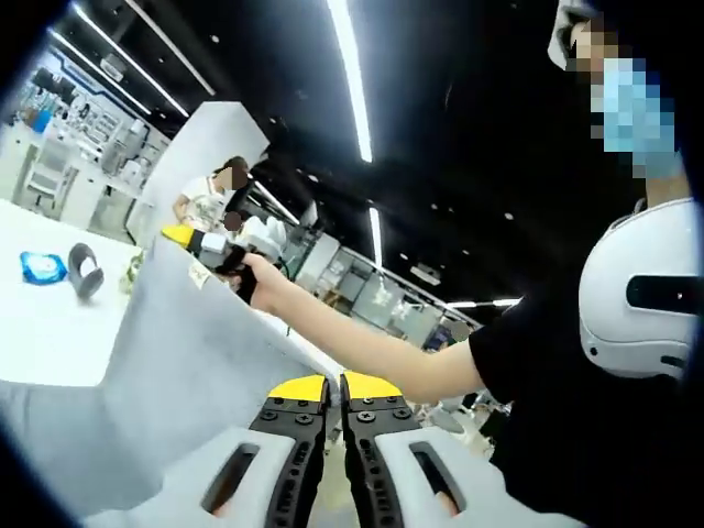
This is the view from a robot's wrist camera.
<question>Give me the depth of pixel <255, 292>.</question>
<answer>Roughly 0.318 meters from the viewpoint.</answer>
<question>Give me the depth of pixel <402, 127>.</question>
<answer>Roughly 2.033 meters from the viewpoint.</answer>
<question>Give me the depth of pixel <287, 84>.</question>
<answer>Roughly 2.104 meters from the viewpoint.</answer>
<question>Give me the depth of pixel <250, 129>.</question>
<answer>Roughly 2.994 meters from the viewpoint.</answer>
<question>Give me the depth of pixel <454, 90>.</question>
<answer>Roughly 1.327 meters from the viewpoint.</answer>
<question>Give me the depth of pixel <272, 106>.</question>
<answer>Roughly 2.584 meters from the viewpoint.</answer>
